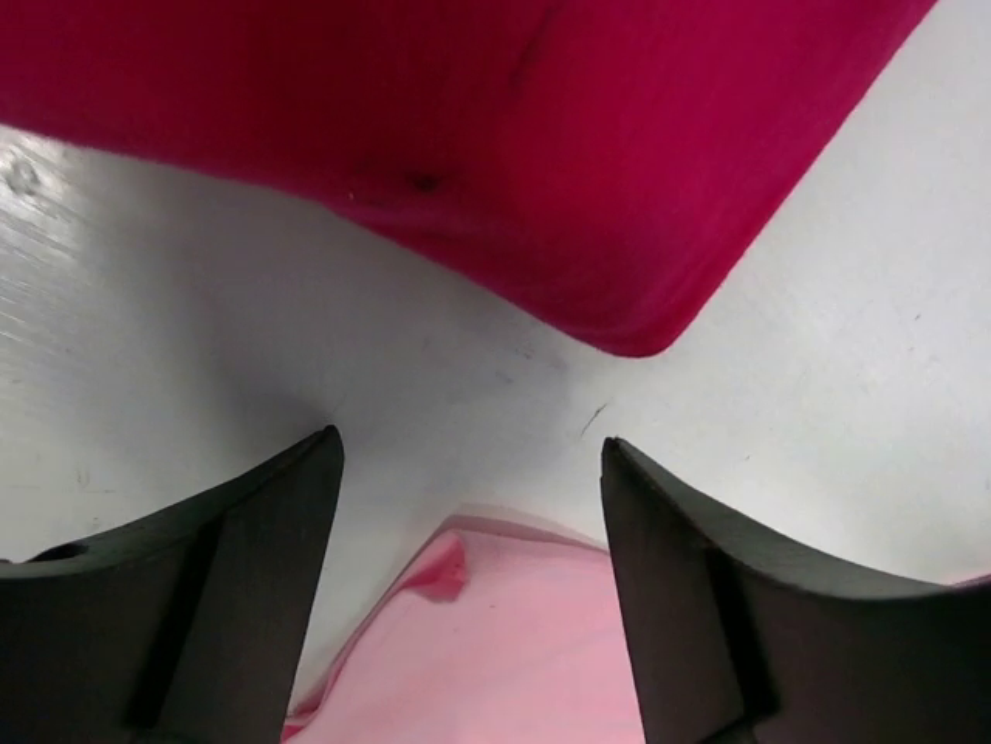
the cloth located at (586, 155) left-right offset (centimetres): right 1.8
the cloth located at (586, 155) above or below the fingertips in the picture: above
